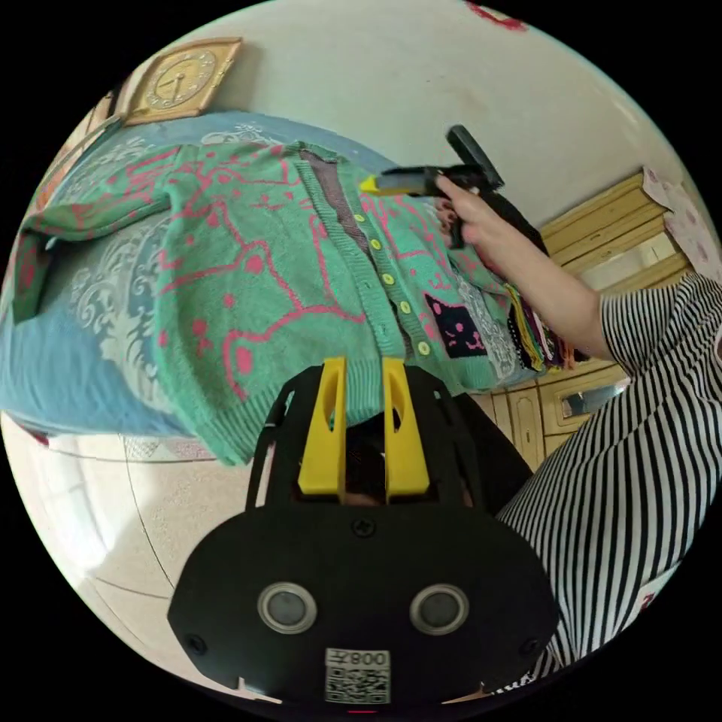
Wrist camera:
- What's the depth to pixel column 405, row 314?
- approximately 0.385 meters
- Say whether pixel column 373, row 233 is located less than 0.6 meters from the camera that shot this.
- yes
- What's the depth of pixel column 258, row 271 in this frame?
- approximately 0.249 meters
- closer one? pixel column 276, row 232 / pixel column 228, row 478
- pixel column 276, row 232
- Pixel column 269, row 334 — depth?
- approximately 0.238 meters
